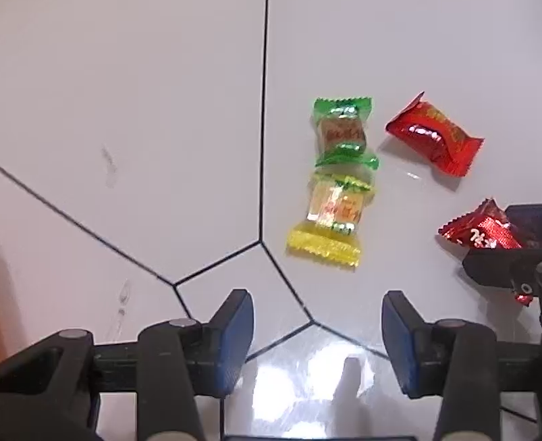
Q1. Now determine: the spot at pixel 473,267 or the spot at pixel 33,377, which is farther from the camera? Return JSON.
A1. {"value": "spot at pixel 473,267"}

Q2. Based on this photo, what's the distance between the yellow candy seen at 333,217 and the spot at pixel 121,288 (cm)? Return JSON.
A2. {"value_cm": 10.1}

